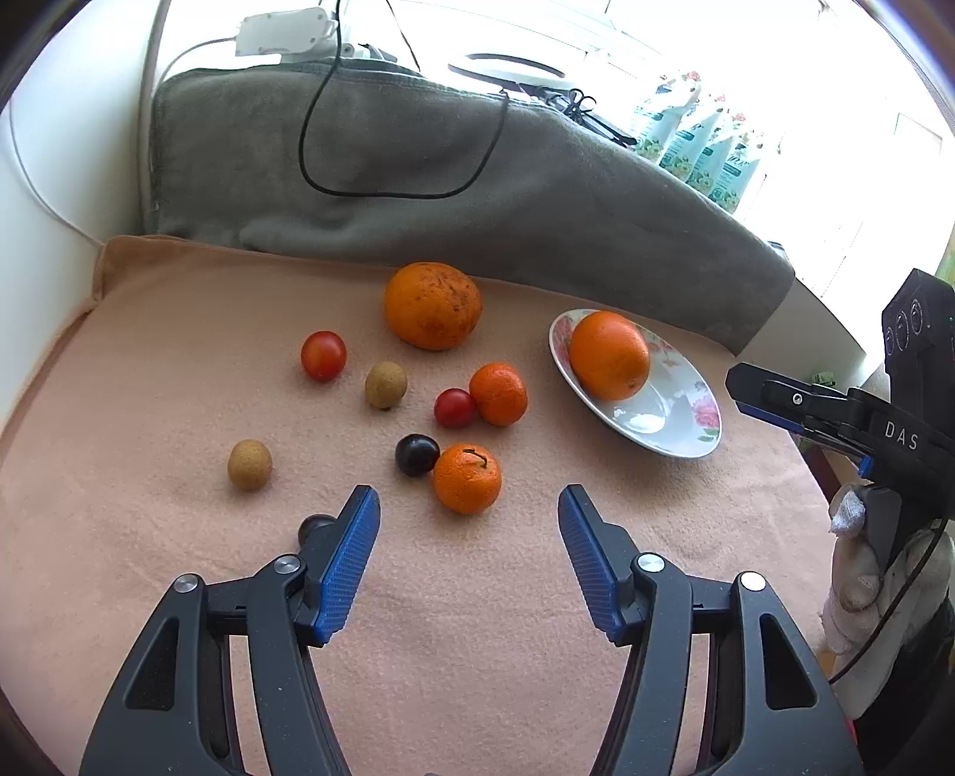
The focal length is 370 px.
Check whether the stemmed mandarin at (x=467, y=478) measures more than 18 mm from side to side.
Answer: yes
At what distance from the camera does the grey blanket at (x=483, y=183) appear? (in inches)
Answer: 10.9 in
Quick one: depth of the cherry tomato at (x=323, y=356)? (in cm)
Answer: 21.5 cm
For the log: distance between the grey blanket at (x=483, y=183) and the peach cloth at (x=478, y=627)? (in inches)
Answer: 12.6 in
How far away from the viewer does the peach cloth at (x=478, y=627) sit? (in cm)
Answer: 14.5 cm
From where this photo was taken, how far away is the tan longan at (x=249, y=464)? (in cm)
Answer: 15.4 cm
